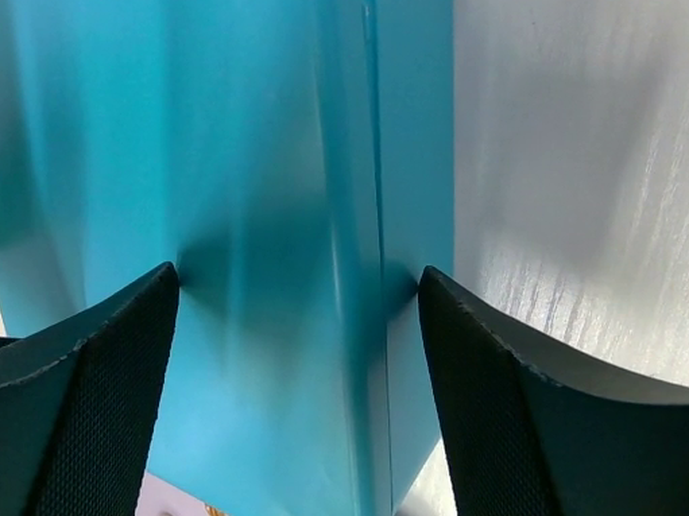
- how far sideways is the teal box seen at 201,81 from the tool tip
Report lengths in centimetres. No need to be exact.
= left 2
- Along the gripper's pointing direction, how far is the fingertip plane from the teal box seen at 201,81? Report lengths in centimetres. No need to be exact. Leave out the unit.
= 2
